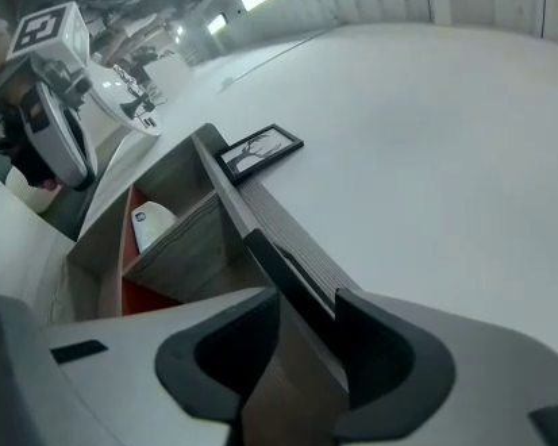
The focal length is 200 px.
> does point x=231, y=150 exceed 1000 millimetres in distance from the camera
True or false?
False
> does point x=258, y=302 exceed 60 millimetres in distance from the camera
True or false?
True
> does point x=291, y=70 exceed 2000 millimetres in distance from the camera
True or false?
False
